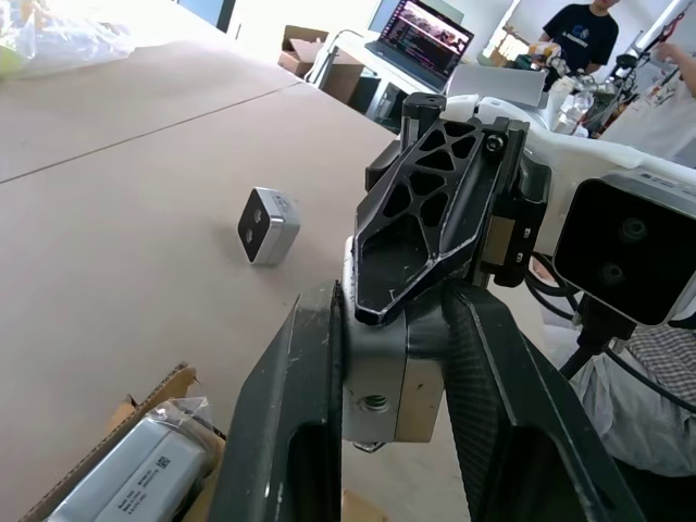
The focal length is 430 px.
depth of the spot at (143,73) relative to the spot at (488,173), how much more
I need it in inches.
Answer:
My estimate is 11.5 inches.
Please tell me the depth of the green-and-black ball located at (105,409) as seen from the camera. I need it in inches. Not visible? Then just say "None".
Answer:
None
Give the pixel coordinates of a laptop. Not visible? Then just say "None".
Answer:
(429,37)
